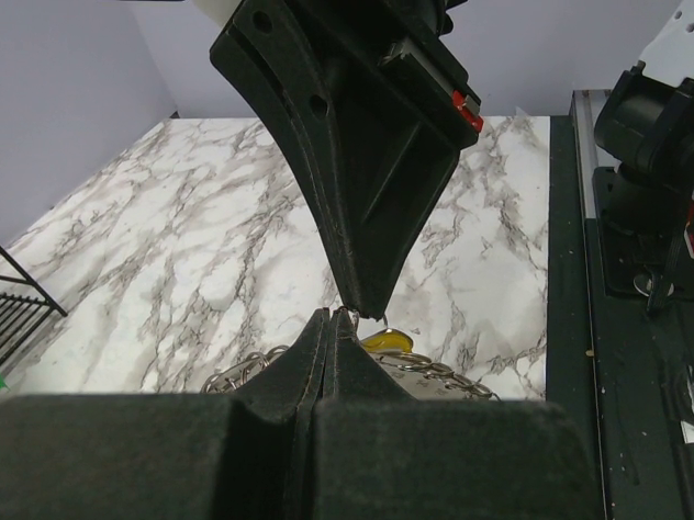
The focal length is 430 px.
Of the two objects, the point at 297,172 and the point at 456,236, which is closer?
the point at 297,172

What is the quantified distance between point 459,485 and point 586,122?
2.224 ft

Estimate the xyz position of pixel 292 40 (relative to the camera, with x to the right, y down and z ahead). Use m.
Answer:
(-0.018, -0.073, 0.143)

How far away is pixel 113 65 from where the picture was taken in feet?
2.46

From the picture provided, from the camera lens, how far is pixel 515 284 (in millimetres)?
404

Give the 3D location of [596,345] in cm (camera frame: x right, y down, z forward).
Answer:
(20.5, 7.0, 34.7)

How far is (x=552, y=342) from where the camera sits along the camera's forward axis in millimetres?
358

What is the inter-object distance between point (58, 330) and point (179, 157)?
1.178 feet

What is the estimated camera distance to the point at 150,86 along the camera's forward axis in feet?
2.73

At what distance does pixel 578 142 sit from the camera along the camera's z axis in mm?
564

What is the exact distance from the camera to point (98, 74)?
0.72 meters

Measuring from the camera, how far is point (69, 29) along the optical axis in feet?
2.21

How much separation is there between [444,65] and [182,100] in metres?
0.84

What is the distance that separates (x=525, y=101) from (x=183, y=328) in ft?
1.96

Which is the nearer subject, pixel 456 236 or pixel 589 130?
pixel 456 236

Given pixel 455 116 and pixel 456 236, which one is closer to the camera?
pixel 455 116

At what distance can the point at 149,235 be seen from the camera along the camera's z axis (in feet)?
1.86

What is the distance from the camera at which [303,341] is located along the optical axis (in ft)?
0.37

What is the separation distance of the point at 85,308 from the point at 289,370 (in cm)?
48.2

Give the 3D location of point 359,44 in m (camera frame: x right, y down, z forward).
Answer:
(0.005, -0.078, 0.156)

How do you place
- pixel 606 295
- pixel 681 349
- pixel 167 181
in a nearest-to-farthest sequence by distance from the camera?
1. pixel 681 349
2. pixel 606 295
3. pixel 167 181

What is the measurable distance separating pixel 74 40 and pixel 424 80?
0.75 m

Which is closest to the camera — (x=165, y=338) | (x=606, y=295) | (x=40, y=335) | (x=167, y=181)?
(x=606, y=295)
